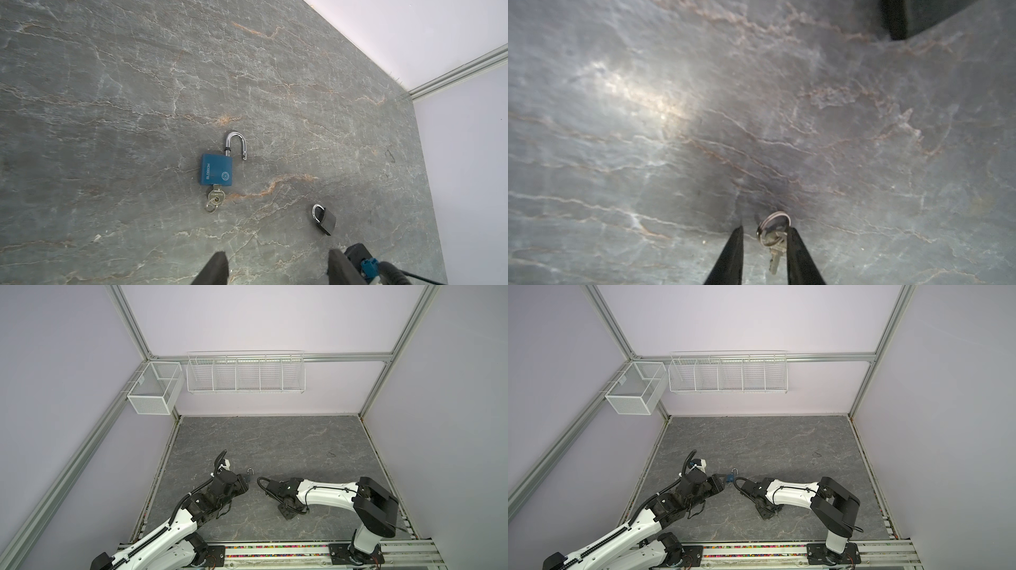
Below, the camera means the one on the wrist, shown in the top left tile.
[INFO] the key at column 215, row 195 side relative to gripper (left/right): Left.
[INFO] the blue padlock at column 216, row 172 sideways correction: Left: 7 centimeters.
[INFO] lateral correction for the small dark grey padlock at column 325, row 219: Right.
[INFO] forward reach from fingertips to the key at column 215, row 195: 12 centimeters.
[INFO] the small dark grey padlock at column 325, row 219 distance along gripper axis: 17 centimeters.
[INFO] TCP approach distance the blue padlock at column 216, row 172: 13 centimeters.
